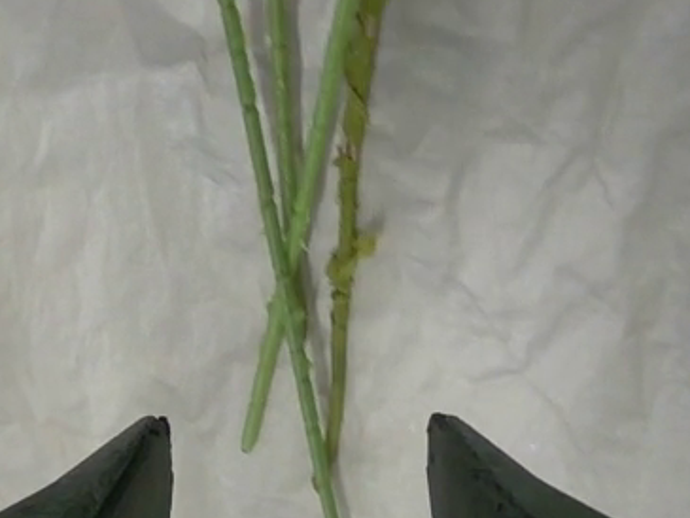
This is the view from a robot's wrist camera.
### What distance separates the point at x=295, y=239 from the camera, in millimetres? Leave out the unit.
244

### Checking: how far is the point at x=57, y=411 from my camera right now, in millimetres? Leave out the unit.
322

### The point at x=677, y=154 is how far from the camera, in millimetres? Leave out the unit.
205

### I'd like the distance from the camera to the point at x=689, y=375. (in millimetres) Leave out the unit.
221

### Report the point-to-point distance between the point at x=57, y=411 and the point at x=689, y=375. (in millimetres) Leave out the unit.
234

### Roughly how far is the point at x=505, y=10 from the point at x=295, y=239 in the actual scene, in millimetres? Leave out the unit.
85

### How far is the point at x=505, y=10 from where the picture was taken, in millimetres? Leave out the unit.
208

### If I'm looking through this camera, how far away is the point at x=685, y=505, in millimetres? Leave out the unit.
233

